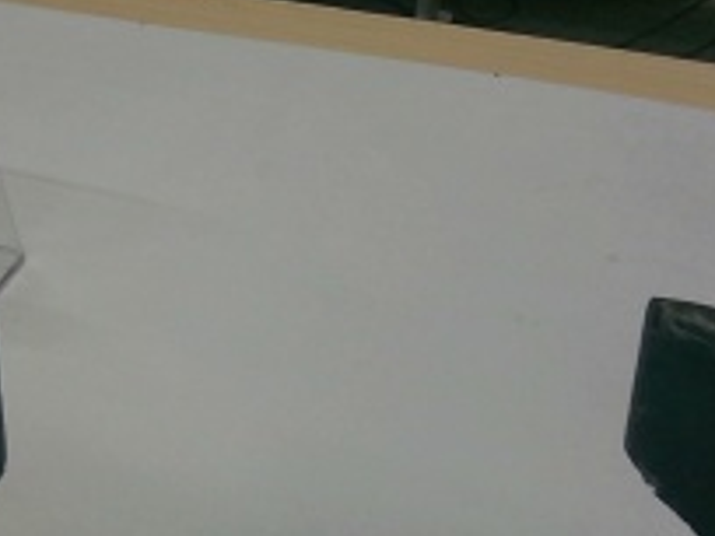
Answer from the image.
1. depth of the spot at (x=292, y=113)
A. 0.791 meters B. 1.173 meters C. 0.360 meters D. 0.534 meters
C
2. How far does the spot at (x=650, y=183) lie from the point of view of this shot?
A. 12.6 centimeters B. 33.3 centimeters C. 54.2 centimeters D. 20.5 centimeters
B
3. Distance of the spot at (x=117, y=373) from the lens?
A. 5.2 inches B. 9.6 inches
B
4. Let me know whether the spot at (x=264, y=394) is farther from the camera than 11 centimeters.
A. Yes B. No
A
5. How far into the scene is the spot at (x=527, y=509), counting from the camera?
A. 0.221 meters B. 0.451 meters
A
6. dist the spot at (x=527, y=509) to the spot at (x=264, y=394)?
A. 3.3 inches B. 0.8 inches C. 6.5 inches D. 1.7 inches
A
